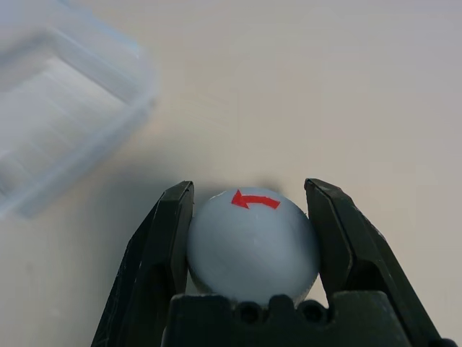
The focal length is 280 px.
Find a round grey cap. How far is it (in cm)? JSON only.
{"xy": [253, 241], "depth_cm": 9.9}
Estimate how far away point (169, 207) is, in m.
0.098
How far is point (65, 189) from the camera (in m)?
0.149
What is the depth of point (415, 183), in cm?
15.6
